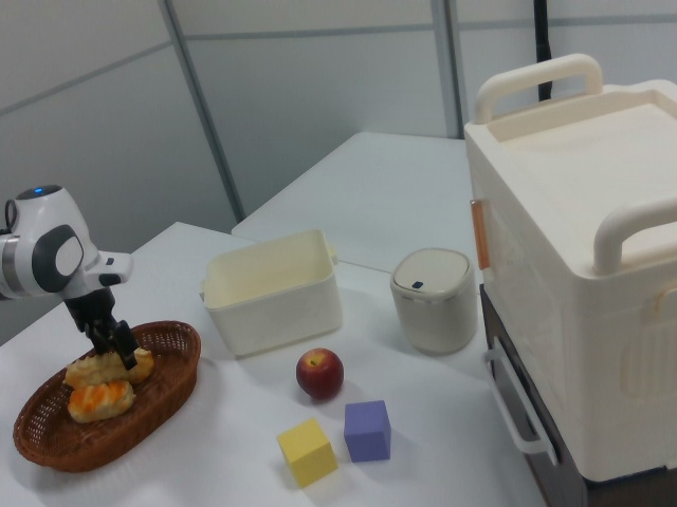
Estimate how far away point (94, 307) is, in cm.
107.4
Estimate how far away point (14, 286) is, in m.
0.93
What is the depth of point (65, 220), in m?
0.99
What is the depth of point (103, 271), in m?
1.04
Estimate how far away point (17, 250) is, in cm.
91.5
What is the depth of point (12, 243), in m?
0.92
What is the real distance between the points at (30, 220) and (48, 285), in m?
0.10
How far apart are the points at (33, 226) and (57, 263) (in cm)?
6.7
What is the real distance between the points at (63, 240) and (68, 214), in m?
0.06
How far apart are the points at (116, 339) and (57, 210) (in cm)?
24.3
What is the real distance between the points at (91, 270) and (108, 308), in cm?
8.7
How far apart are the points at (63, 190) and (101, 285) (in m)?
0.16
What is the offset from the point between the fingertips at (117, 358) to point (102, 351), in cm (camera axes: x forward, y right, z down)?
2.2, -3.7, -1.0
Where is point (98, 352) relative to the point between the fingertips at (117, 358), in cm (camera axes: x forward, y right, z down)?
1.7, -4.1, -0.9
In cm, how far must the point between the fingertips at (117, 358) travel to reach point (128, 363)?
5.5
